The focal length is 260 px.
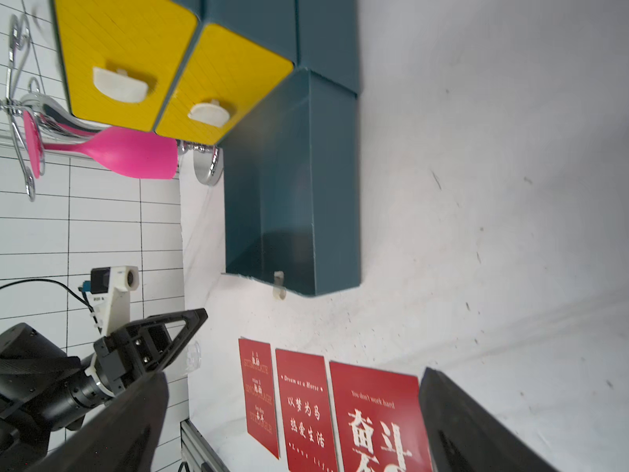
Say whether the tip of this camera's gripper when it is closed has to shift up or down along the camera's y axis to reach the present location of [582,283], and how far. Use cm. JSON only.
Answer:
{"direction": "up", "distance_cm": 2.8}

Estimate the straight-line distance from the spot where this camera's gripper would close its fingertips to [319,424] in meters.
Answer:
0.24

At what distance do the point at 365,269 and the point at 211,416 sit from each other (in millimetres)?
509

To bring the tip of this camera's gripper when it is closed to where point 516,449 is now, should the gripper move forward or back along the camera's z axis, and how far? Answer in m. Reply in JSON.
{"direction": "back", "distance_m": 0.029}

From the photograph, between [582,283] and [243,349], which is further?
[243,349]

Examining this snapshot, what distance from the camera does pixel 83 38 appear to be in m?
0.15

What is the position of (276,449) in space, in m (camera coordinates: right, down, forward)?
(-0.054, 0.270, 0.355)

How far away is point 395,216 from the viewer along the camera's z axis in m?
0.23

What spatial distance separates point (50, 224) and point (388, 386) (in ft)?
2.79

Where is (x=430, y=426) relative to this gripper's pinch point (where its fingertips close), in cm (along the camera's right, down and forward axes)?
(4.8, 1.1, 0.1)

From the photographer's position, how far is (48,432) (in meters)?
0.28

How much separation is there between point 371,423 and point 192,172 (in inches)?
25.44

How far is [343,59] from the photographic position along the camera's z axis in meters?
0.23

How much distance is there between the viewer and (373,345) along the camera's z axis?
244 millimetres

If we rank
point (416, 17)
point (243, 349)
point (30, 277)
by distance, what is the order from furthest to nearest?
point (30, 277) > point (243, 349) > point (416, 17)

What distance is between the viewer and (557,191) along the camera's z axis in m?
0.16

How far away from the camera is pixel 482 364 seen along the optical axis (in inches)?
7.15

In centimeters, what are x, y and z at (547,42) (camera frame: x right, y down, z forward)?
(13.2, -10.2, 16.2)

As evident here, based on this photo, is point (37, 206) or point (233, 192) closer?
point (233, 192)

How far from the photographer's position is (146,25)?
15.0 centimetres

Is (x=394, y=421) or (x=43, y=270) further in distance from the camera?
(x=43, y=270)

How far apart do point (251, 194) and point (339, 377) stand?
0.24 meters

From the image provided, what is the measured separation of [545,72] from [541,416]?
0.18 metres

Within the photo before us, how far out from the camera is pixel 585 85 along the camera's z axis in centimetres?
15.1

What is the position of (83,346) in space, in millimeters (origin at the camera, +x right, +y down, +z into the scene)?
(-587, 261, 619)

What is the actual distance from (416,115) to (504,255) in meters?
0.12

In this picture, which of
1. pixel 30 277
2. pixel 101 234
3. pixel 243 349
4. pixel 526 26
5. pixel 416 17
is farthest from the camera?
pixel 101 234
